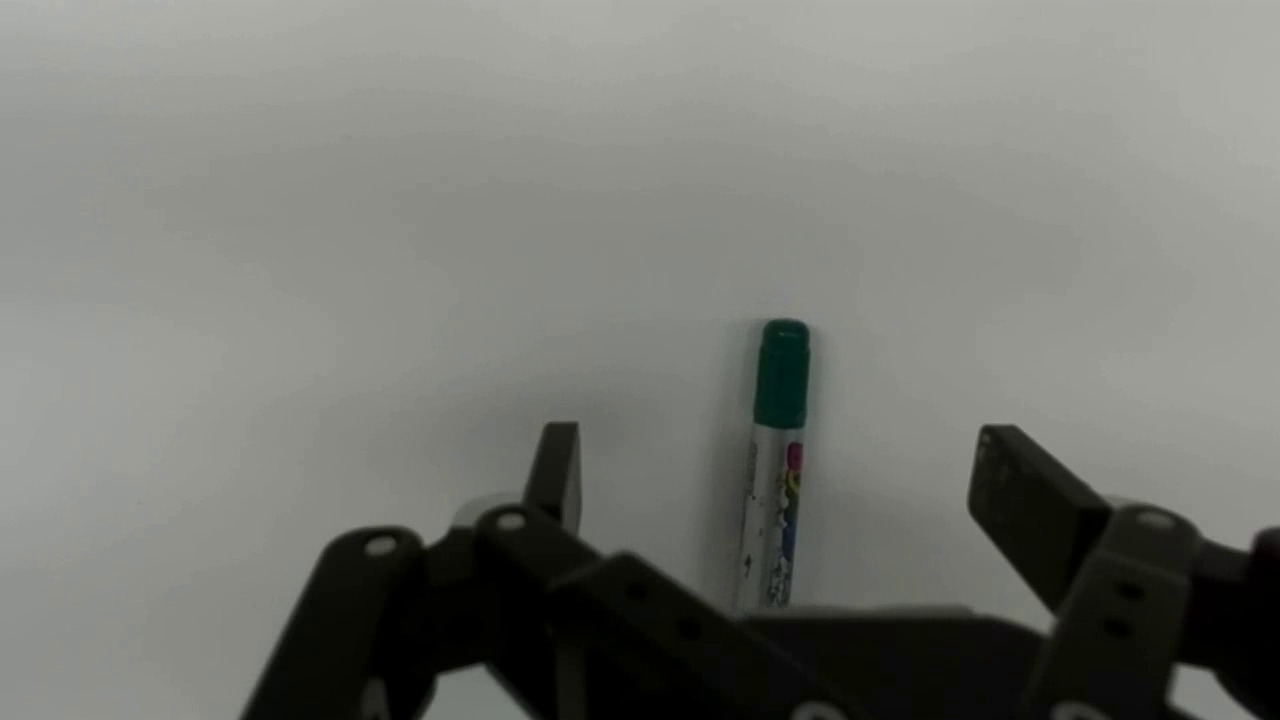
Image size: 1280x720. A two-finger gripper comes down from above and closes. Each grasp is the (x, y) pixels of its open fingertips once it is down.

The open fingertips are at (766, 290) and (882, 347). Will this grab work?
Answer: No

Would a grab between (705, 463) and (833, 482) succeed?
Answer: Yes

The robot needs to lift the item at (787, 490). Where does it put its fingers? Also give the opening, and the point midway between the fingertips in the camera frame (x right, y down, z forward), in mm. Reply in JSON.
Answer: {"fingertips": [[711, 458], [827, 463]], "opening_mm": 40, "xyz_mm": [43, 33, 250]}

